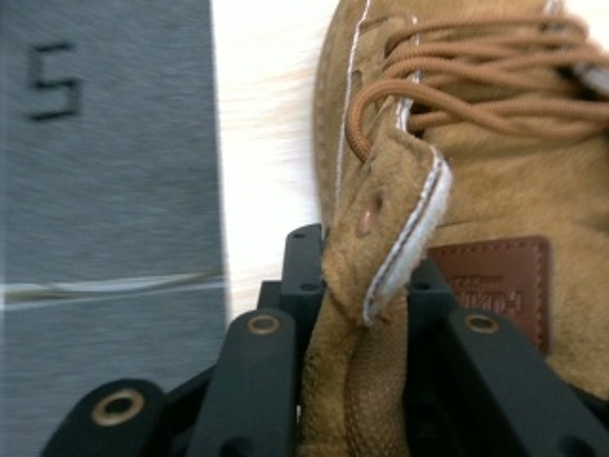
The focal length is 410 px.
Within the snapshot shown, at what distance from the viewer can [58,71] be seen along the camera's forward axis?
1026mm

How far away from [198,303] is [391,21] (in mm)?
796

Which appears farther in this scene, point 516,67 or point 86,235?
point 86,235

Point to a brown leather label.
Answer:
[491,286]

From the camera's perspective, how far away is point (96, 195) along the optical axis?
0.951 m

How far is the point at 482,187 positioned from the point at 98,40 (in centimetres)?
114.5

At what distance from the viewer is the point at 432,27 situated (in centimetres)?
15.6

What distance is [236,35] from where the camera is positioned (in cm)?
24.0

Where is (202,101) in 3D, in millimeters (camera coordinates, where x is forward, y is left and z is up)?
(972, 238, 296)

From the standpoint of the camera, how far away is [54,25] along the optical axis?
105.3cm

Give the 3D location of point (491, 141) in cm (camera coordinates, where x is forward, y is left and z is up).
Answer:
(15.4, -7.1, 3.3)

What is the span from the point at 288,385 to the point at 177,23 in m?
1.140

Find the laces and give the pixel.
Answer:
(486, 79)

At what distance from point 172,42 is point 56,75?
298 mm

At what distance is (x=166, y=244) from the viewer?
909 mm

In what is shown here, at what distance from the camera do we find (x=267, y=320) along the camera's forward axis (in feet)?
0.243

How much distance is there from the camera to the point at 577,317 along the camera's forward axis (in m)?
0.125

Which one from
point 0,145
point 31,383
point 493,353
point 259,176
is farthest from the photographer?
point 0,145

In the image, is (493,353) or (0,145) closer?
(493,353)
